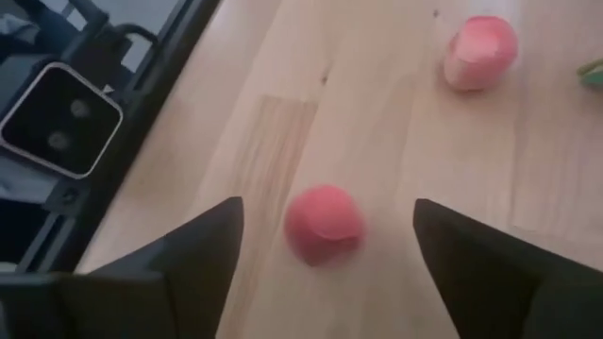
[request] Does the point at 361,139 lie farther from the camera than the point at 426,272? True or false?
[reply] True
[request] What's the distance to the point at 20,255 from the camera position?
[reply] 15.1 cm
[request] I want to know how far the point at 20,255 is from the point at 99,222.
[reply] 3.9 cm
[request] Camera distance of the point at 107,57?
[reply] 16.2 cm
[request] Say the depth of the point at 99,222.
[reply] 15.7 cm
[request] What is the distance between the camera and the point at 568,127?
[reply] 13.4 cm
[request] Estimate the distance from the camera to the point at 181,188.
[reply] 15.6 cm
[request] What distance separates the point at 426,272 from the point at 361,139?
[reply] 6.5 cm
